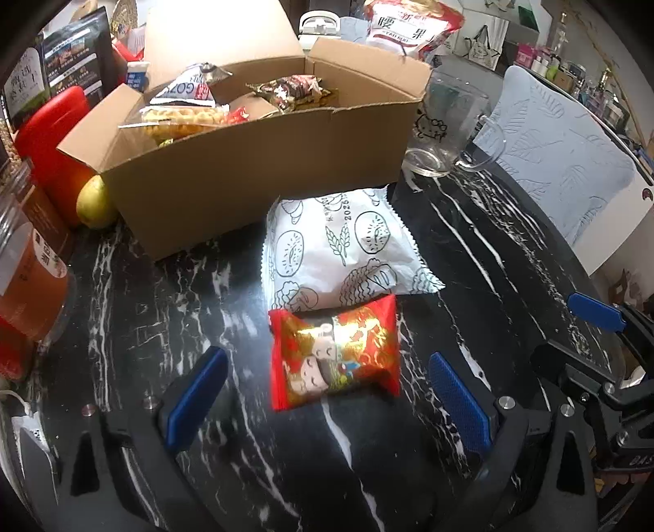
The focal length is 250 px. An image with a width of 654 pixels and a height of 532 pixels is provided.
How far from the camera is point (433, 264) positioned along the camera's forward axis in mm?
177

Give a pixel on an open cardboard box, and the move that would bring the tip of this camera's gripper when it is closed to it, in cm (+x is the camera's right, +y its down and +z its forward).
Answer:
[262,160], offset (-3.9, -10.6, 0.9)

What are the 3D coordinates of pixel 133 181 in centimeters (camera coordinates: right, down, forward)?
(-11.1, -5.5, 10.4)

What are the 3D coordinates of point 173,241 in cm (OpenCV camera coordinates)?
(-11.1, -2.6, 15.7)

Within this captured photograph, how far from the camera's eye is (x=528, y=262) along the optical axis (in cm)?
19.0

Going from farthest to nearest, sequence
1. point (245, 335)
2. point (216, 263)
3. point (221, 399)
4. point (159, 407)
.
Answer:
point (216, 263)
point (245, 335)
point (221, 399)
point (159, 407)

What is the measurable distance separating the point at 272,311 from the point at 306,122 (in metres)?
0.111

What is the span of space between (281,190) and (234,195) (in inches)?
1.34

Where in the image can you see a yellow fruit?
[95, 203]

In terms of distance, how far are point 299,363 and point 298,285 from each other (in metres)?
0.041

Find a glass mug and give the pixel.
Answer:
[446, 127]

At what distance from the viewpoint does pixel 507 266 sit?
0.602ft

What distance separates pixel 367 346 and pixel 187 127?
0.694ft

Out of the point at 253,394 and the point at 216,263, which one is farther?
the point at 216,263

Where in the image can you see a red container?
[49,139]

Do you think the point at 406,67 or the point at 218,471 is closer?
the point at 218,471

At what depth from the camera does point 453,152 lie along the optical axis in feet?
0.686

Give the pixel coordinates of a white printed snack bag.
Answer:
(343, 250)

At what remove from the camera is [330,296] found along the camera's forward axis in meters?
0.137

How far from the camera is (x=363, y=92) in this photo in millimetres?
209

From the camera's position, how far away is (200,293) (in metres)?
0.152

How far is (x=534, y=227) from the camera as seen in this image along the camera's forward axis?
22.3cm
